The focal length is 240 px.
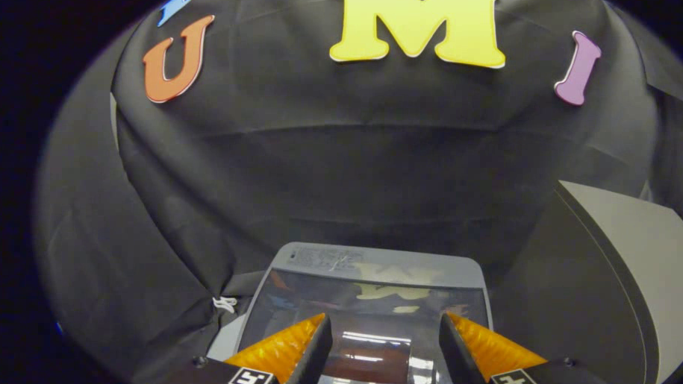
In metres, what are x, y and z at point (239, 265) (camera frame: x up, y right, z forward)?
(-0.353, -0.473, 0.966)

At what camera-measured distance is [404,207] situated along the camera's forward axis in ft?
2.125

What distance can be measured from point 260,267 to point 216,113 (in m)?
0.715

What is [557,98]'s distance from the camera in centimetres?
36.3

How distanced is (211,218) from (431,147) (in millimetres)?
787

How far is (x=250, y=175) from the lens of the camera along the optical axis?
2.176 ft

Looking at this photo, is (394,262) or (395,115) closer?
(394,262)

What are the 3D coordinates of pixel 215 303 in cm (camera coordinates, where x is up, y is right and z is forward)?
(-63.4, -72.8, 103.4)

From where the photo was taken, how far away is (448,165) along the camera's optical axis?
55.0 cm

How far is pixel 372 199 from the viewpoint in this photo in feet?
2.125

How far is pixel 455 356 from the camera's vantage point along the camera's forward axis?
0.274ft

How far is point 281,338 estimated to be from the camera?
10.5cm

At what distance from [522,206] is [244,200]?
2.833 ft

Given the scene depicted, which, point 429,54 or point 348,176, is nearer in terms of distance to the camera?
point 429,54

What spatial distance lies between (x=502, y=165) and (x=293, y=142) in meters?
0.533

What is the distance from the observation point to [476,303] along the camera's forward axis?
10.09 inches

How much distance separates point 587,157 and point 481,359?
2.524 feet

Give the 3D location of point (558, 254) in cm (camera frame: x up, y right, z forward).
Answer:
(-7.5, 24.6, 18.2)

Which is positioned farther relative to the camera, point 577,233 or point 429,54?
point 429,54

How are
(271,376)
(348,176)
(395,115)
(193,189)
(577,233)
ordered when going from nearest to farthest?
(271,376), (577,233), (395,115), (348,176), (193,189)

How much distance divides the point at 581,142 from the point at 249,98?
0.892 m

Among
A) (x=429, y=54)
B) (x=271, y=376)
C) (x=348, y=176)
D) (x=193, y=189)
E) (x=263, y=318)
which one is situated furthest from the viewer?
(x=193, y=189)

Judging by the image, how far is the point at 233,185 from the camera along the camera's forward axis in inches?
27.32
